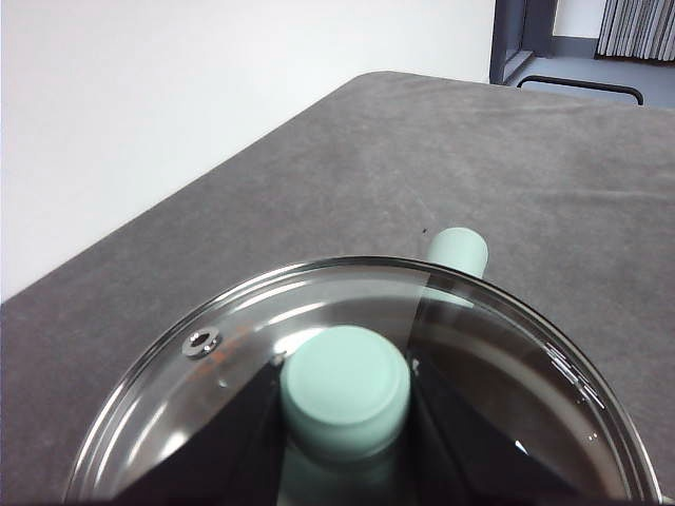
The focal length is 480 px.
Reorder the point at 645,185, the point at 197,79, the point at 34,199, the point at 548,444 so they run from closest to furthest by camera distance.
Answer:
the point at 548,444 → the point at 34,199 → the point at 645,185 → the point at 197,79

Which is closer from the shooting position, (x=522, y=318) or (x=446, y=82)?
(x=522, y=318)

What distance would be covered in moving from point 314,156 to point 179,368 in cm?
46.7

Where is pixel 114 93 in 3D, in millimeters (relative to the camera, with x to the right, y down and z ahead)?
(-225, -156, 468)

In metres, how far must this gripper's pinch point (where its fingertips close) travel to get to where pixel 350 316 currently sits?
0.050

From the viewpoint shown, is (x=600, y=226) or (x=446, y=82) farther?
(x=446, y=82)

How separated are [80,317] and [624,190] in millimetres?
528

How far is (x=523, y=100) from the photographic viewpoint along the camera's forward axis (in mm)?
674

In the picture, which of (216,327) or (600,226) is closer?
(216,327)

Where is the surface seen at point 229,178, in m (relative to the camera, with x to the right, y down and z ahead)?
(-0.139, -0.090, 0.575)

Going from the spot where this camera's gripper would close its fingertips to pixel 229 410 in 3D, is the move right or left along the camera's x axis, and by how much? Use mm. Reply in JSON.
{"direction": "left", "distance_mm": 23}

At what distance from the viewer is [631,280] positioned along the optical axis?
39.0cm

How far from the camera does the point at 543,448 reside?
0.143 meters

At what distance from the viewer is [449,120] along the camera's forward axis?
644 mm

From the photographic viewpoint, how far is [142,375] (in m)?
0.158

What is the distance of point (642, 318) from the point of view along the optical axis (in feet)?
1.179

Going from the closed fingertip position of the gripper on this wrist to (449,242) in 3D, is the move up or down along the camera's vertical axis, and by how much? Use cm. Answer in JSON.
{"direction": "up", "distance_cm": 3.5}

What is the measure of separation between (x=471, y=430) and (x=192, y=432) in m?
0.101

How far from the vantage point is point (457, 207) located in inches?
19.26

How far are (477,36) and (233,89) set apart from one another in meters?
0.831

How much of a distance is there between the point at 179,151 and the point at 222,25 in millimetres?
151

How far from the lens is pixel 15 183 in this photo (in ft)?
1.375

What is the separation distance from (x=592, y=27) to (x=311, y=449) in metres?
3.466

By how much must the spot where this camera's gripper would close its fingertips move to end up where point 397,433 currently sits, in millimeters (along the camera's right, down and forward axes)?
(10, 7, -25)

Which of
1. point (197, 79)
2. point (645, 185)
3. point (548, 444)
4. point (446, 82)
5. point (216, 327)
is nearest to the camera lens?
point (548, 444)

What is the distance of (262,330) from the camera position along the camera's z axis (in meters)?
0.170

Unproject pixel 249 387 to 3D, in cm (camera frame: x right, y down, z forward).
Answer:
(-2.0, 2.8, 10.0)
